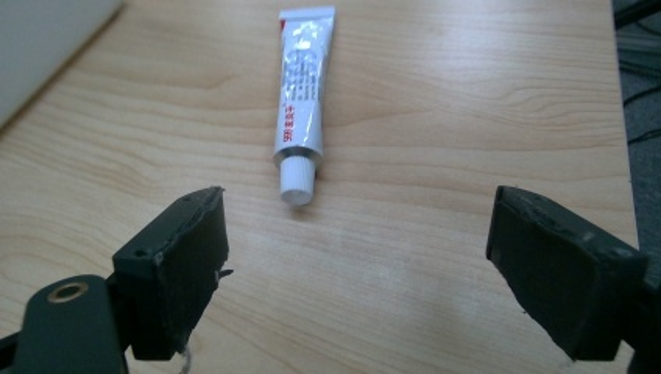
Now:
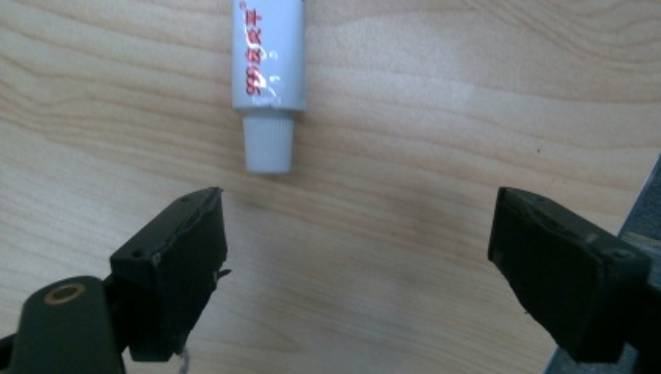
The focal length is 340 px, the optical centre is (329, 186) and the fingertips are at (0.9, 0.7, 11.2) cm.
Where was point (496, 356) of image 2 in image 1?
out of view
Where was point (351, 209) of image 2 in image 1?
[366, 240]
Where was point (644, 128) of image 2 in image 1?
[601, 163]
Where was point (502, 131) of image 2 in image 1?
[480, 175]
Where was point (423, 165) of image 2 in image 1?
[421, 203]
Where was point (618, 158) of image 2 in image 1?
[591, 186]
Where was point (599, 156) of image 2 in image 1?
[574, 186]
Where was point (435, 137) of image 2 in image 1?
[426, 183]
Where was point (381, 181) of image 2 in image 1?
[388, 217]
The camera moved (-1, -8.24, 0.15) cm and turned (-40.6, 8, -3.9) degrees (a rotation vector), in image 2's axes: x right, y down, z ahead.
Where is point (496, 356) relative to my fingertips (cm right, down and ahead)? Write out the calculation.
Same point in image 1: out of view, so can't triangulate
Depth by eye ~ 13.7 cm
Right of the camera = (x - centre x) * depth / focal length = (496 - 329) * 13.7 / 340 = 6.7 cm
Down from the camera = (y - centre y) * depth / focal length = (356 - 186) * 13.7 / 340 = 6.8 cm
From the fingertips = (right, down, depth) - fingertips = (6.7, 6.8, 13.7) - (0.9, 0.7, 11.2) = (5.8, 6.1, 2.5) cm
Between the fingers? no
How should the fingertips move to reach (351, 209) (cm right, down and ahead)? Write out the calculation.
Same point in image 1: (366, 240)
Lens distortion: small
Without the rotation = (366, 240) rotated by (40.6, -8, 3.9) degrees = (323, -22)
Shift in y = -22 - 209 = -231 px
Pixels from centre = -22 - 186 = -208 px
Depth = (focal length * move down - pixels from centre * move ahead) / shift = (340 * (-8.24) - (-208) * 0.15) / (-231) = (-2801.6 - (-31.2)) / (-231) = -2770.4 / (-231) = 12.0 cm
Right of the camera = (x - centre x) * depth / focal length = (351 - 329) * 12.0 / 340 = 0.8 cm
Down from the camera = (y - centre y) * depth / focal length = (209 - 186) * 12.0 / 340 = 0.8 cm
From the fingertips = (right, down, depth) - fingertips = (0.8, 0.8, 12.0) - (0.9, 0.7, 11.2) = (-0.1, 0.1, 0.8) cm
Between the fingers? maybe
